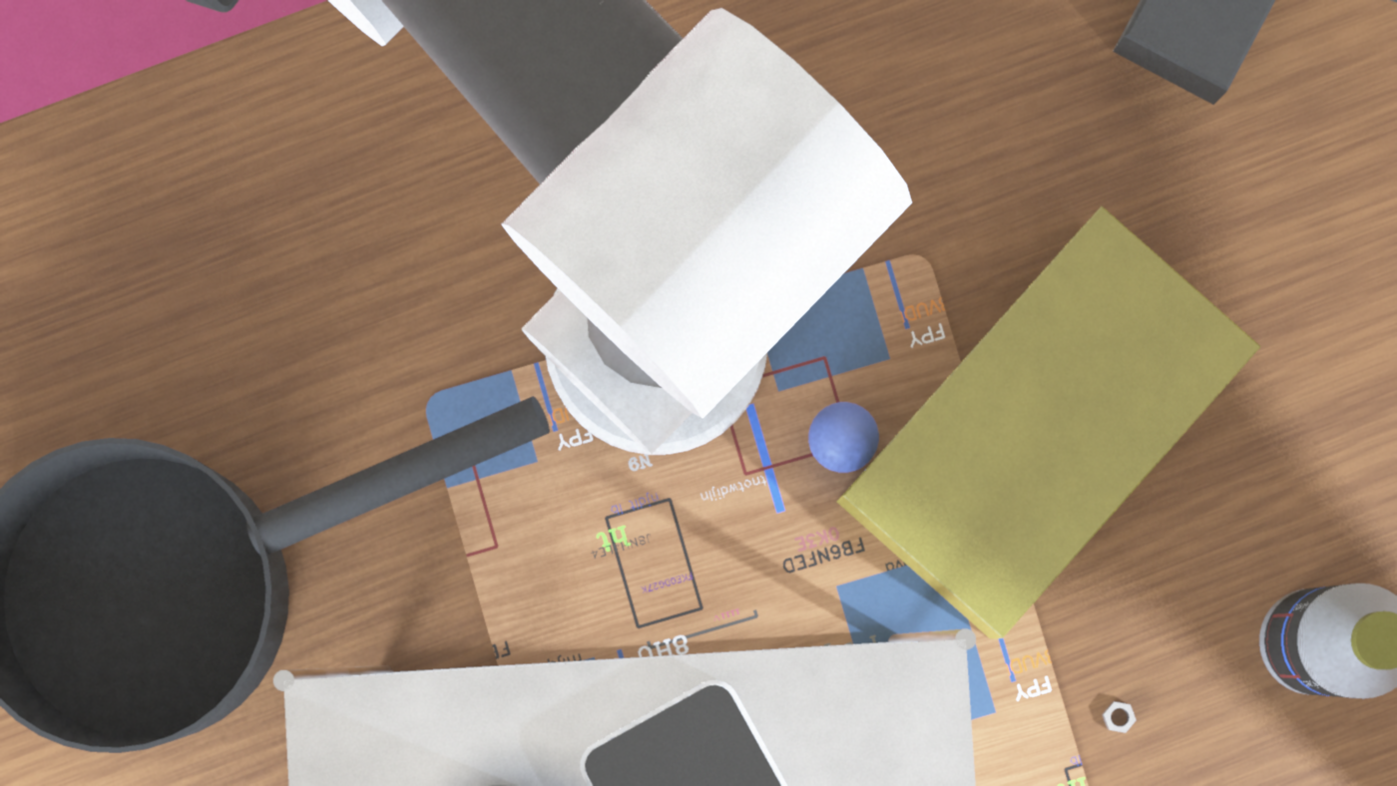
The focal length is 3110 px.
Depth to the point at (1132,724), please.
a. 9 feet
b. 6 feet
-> b
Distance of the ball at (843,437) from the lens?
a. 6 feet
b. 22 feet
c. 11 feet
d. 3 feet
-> a
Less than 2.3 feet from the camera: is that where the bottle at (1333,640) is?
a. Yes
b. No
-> b
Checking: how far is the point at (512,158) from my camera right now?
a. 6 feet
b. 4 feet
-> a
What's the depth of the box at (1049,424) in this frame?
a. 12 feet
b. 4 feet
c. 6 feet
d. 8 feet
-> c
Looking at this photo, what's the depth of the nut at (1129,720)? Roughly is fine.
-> 6 feet
